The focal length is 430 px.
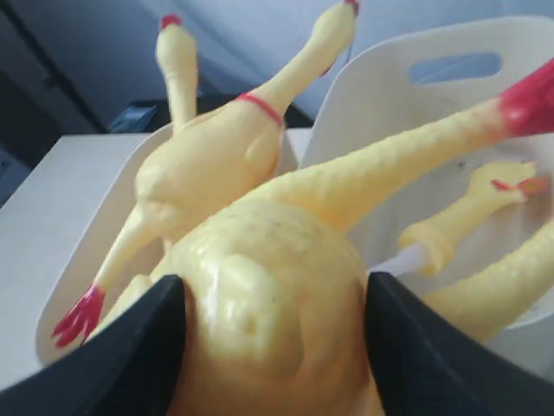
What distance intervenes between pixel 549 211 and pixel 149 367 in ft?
1.215

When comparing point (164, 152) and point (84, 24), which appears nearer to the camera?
point (164, 152)

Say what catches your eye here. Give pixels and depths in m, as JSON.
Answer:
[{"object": "small thin chicken", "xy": [485, 199], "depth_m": 0.350}]

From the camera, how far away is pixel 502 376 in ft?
0.225

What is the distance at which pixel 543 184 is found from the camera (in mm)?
373

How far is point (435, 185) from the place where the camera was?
418mm

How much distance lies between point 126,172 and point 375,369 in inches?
14.52

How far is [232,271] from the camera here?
99 mm

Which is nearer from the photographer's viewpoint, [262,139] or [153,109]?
[262,139]

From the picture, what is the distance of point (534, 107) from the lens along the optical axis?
0.132 m

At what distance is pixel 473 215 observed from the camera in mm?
339

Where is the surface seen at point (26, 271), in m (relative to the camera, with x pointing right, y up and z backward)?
(-0.369, -0.121, -0.638)

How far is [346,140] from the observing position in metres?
0.377

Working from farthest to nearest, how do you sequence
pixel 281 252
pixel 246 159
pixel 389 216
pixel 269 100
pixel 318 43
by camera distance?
pixel 389 216 > pixel 318 43 > pixel 269 100 > pixel 246 159 > pixel 281 252

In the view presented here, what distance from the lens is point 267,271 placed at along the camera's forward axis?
98mm

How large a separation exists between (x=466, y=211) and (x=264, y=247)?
11.10 inches

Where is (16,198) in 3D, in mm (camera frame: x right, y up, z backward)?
(-476, -17, -792)

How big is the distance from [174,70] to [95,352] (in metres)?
0.377
